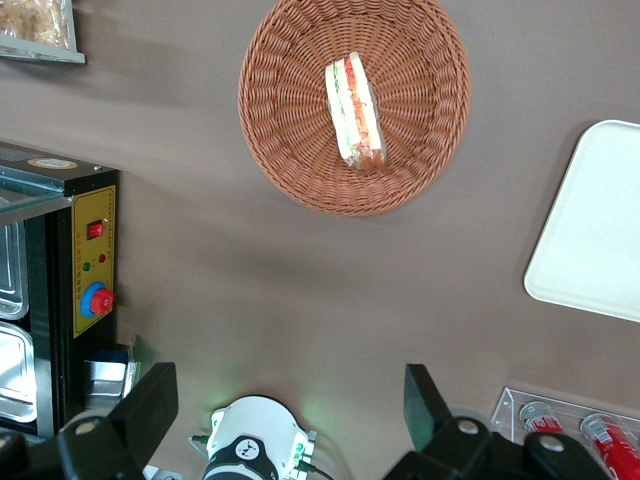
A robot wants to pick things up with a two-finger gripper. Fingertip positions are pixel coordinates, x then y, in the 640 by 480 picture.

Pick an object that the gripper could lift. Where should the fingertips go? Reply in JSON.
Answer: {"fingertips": [[329, 149], [389, 123]]}

